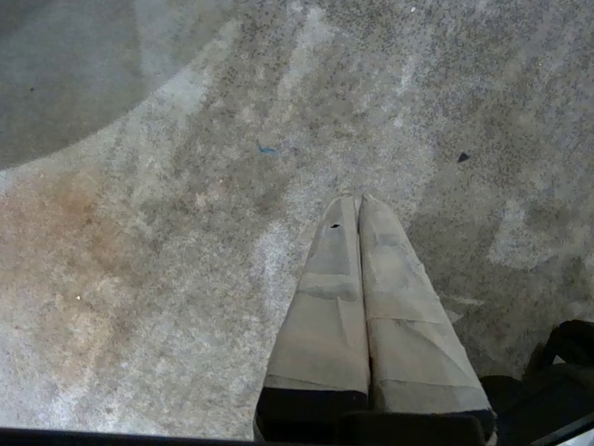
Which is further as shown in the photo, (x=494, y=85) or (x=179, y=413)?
(x=179, y=413)

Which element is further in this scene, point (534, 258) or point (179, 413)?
point (179, 413)

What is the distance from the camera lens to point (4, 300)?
0.579m

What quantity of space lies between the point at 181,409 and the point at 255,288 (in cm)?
20.4

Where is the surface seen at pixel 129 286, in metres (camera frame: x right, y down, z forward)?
(-0.218, 0.083, 0.566)

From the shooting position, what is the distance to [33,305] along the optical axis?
57.8cm

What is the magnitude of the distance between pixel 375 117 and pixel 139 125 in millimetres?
289

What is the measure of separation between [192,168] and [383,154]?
0.237 metres

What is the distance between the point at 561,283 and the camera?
0.536m

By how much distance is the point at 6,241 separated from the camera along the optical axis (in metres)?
0.566

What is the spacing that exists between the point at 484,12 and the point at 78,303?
0.624 metres

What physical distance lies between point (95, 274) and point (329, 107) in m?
0.369

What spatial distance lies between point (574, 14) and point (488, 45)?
10.5cm

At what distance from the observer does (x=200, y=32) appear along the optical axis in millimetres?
514

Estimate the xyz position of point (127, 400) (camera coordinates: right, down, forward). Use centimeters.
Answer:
(-23.3, 24.5, 59.2)

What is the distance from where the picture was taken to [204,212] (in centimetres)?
54.6

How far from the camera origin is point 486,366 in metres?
0.556

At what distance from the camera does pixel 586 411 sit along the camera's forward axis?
308 millimetres

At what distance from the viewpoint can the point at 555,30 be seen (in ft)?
1.611

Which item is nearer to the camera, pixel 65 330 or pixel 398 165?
pixel 398 165

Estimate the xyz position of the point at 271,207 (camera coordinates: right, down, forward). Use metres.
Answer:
(-0.032, -0.018, 0.541)
